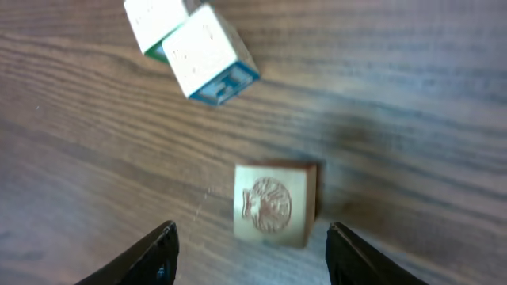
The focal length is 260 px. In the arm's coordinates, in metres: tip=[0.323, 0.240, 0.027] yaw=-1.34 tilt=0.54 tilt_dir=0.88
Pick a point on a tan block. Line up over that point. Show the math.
Tan block: at (273, 205)
Going straight down, the gripper lands at: (256, 229)
Offset right in the picture ≈ 0.006 m
Offset up in the picture ≈ 0.010 m
Picture right, in the arm's axes = (cos(yaw), sin(yaw)) = (cos(-1.34), sin(-1.34)) = (0.229, -0.973)
Picture up, in the arm's axes = (-sin(yaw), cos(yaw)) = (0.973, 0.229)
Move = offset right × picture right + offset up × picture up = 0.006 × (0.229, -0.973) + 0.010 × (0.973, 0.229) = (0.011, -0.004) m
Target = tip + move = (0.323, 0.240) + (0.011, -0.004) = (0.334, 0.236) m
Distance to move = √(0.011² + (-0.004)²) = 0.012 m
Lined up before moving (within 0.02 m)? 0.012 < 0.02, so yes
